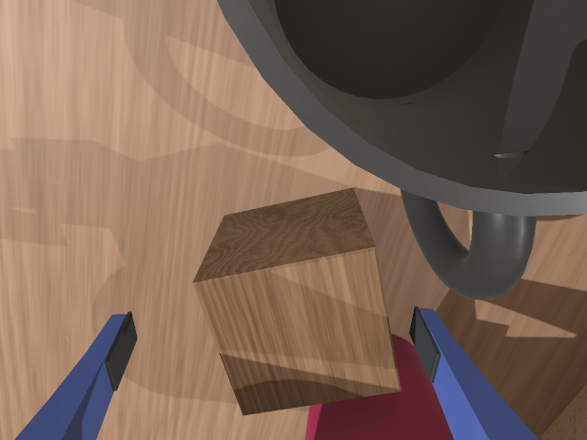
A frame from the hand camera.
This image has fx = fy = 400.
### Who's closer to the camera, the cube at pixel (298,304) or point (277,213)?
The cube at pixel (298,304).

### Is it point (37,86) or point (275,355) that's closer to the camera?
Point (275,355).

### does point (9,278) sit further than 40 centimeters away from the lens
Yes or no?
No.

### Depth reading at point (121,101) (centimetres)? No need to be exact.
Roughly 15 centimeters.

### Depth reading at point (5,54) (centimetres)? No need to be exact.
Roughly 15 centimeters.

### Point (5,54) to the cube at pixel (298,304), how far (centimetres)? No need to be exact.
Roughly 14 centimeters.

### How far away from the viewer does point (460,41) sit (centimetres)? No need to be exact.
Roughly 14 centimeters.

